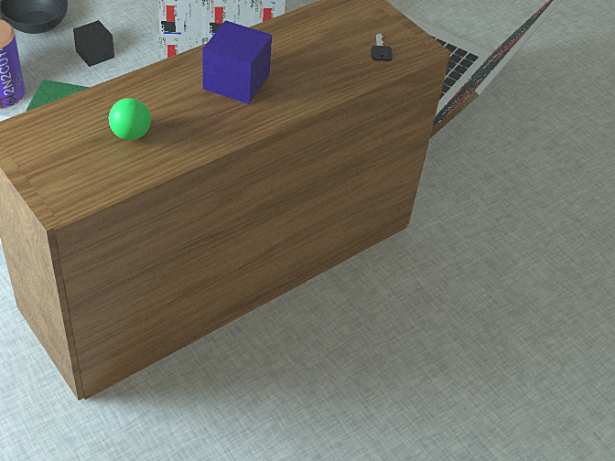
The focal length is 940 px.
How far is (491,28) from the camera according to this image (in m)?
1.55

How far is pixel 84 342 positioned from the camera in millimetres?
958

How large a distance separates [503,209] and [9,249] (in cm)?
65.0

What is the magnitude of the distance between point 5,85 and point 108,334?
495mm

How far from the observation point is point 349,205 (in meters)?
1.11

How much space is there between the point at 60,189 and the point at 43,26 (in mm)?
647

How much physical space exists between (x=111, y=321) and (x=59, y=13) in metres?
0.69

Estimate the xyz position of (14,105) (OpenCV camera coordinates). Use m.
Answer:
(-0.420, -0.179, 1.335)

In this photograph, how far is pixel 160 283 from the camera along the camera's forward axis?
973 millimetres

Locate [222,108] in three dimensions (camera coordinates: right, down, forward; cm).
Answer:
(-8.5, -12.3, 94.4)

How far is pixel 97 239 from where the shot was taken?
2.832 feet

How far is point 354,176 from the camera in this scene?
1075mm

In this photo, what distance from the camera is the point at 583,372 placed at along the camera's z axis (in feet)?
3.64

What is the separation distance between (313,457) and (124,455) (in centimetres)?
20.1

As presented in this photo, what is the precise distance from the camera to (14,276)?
1037 millimetres

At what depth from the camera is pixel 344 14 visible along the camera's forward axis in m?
1.07

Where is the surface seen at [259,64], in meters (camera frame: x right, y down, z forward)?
(-0.048, -0.166, 0.939)
